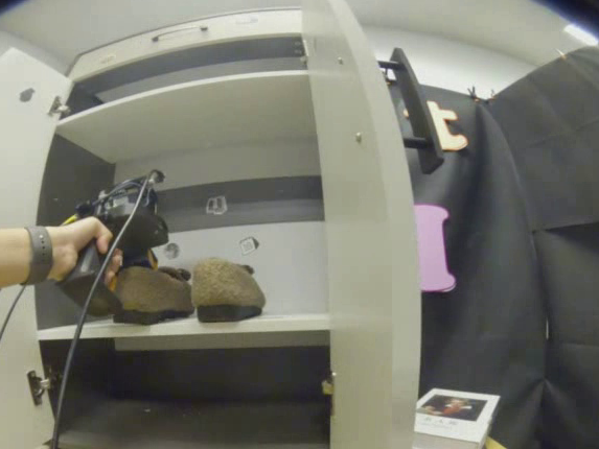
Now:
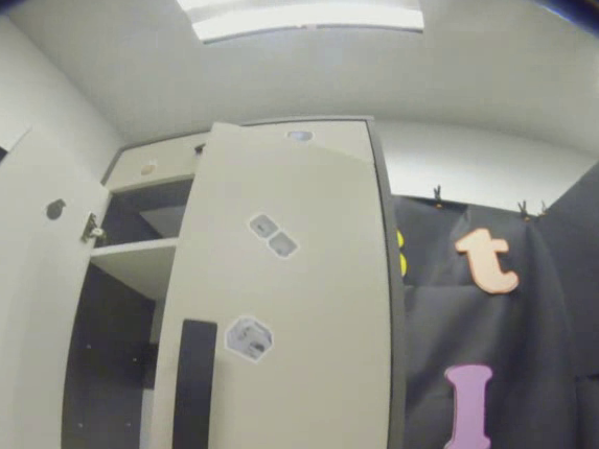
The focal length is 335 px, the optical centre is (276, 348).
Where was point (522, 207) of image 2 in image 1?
[471, 91]
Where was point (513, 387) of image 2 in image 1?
[472, 233]
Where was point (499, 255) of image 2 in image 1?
[447, 122]
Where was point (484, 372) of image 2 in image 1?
[440, 212]
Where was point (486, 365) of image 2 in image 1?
[441, 207]
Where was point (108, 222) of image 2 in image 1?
[70, 102]
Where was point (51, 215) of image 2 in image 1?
[23, 99]
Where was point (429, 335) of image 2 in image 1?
hidden
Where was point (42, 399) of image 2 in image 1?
hidden
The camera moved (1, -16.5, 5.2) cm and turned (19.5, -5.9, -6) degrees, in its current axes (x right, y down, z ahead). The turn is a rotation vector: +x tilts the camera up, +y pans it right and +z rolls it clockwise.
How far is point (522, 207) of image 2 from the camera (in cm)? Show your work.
Same point in image 1: (471, 91)
Lens distortion: too large to triangulate
Depth by eye: about 96.2 cm
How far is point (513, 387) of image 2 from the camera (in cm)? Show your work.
Same point in image 1: (472, 233)
Lens distortion: too large to triangulate
Depth by eye: about 76.9 cm
